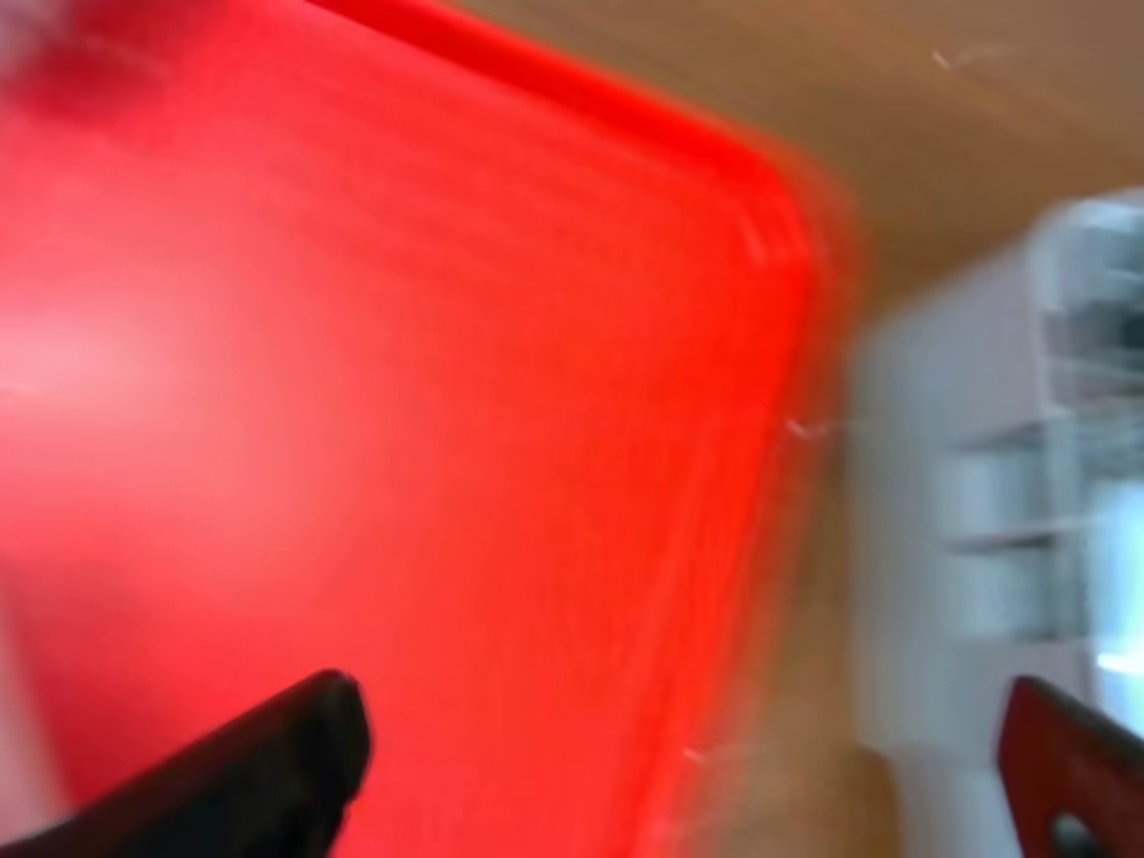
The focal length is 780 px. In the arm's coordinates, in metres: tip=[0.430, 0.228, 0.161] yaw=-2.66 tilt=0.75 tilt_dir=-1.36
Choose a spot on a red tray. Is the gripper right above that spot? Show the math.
Red tray: pixel (375, 296)
Spot straight below the gripper: (554, 674)
Gap right in the image ≈ -0.068 m
Gap up in the image ≈ 0.125 m
Image right, in the arm's axes = (cos(yaw), sin(yaw)) = (cos(-2.66), sin(-2.66)) = (-0.886, -0.463)
Image up, in the arm's axes = (-sin(yaw), cos(yaw)) = (0.463, -0.886)
Move = gap right · image right + gap up · image up = -0.068 · (-0.886, -0.463) + 0.125 · (0.463, -0.886) = (0.118, -0.079) m
New position = tip + move = (0.430, 0.228) + (0.118, -0.079) = (0.548, 0.149) m
Distance to move = √(0.118² + (-0.079)²) = 0.142 m
Lined up (within 0.02 m)? 0.142 ≥ 0.02, so no
